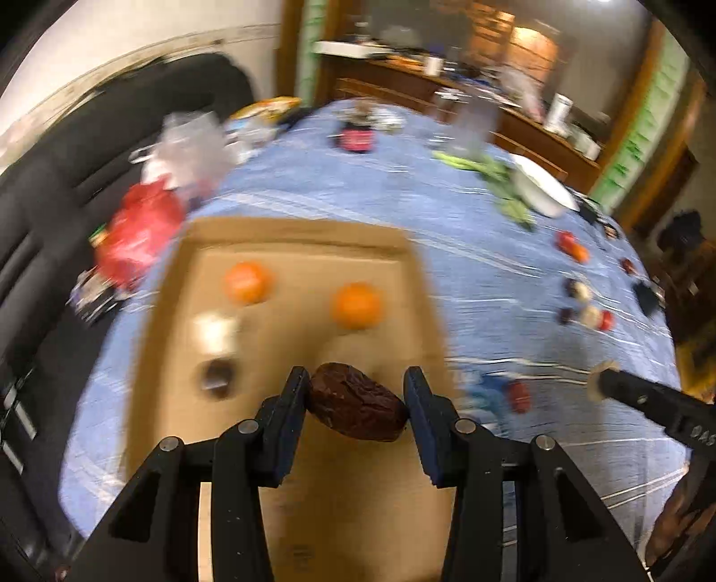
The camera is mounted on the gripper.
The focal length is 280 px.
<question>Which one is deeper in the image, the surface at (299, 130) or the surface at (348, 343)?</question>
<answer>The surface at (299, 130)</answer>
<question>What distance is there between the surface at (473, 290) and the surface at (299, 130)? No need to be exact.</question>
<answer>~385 millimetres</answer>
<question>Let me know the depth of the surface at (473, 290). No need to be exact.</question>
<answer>~267 millimetres</answer>
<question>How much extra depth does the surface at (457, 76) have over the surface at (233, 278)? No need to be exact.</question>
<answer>~571 millimetres</answer>
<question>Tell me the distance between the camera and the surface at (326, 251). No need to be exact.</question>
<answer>~250 millimetres</answer>
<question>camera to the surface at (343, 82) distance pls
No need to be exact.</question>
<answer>~899 millimetres</answer>
